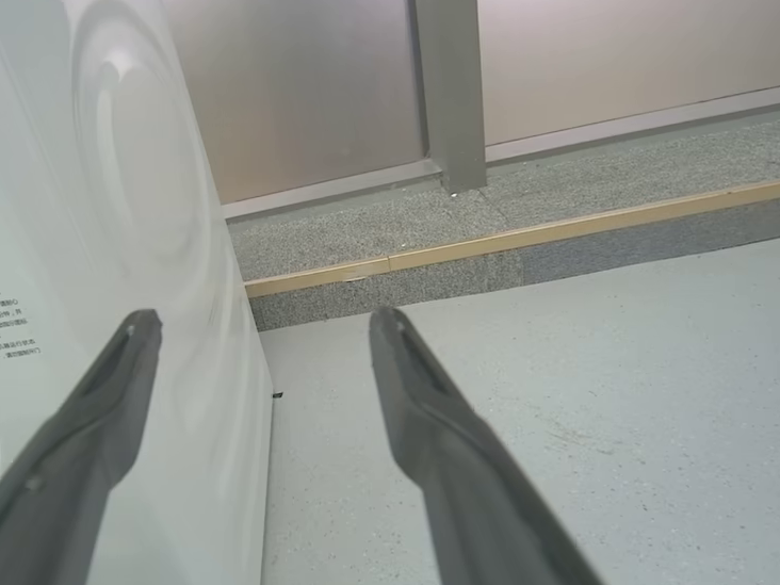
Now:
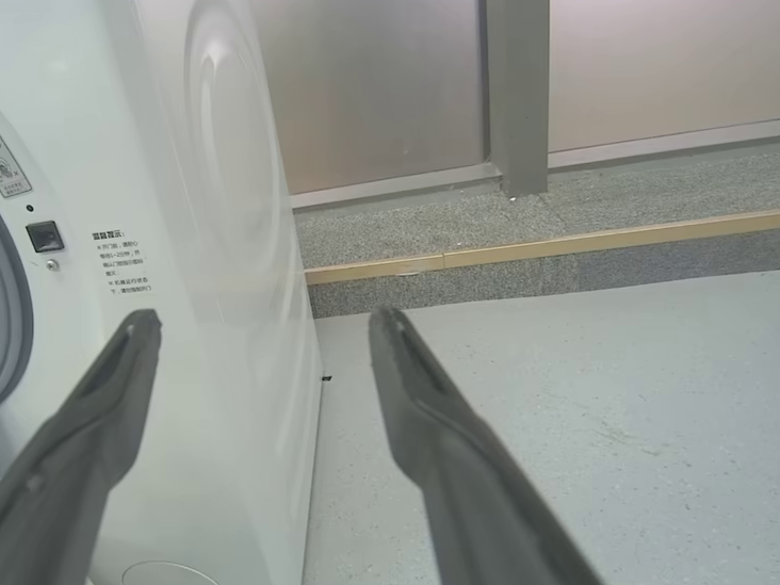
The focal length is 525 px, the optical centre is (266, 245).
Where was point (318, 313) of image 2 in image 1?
[264, 326]
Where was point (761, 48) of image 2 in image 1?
[683, 33]
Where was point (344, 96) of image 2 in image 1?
[279, 99]
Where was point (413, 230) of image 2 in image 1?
[358, 233]
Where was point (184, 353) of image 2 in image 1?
hidden
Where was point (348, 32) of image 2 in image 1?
[279, 33]
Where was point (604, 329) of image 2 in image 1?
[551, 323]
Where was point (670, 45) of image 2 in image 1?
[597, 34]
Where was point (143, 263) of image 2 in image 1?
[26, 323]
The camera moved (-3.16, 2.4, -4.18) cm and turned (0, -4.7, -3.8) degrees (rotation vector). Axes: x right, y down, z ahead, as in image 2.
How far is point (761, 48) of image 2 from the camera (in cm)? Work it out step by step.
Match in image 1: (683, 33)
Lens distortion: too large to triangulate
Estimated depth ≈ 103.4 cm
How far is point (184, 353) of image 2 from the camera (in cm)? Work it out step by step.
Match in image 1: hidden, so can't triangulate
Estimated depth ≈ 38.0 cm
